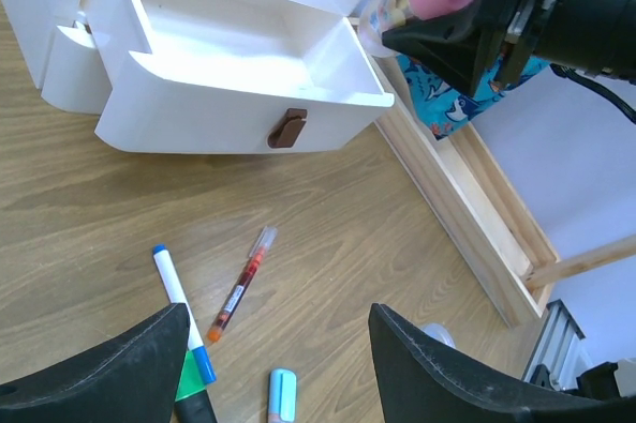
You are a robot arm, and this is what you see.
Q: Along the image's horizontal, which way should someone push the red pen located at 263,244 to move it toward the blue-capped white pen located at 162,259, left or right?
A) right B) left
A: B
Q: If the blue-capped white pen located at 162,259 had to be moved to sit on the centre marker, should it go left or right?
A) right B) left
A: A
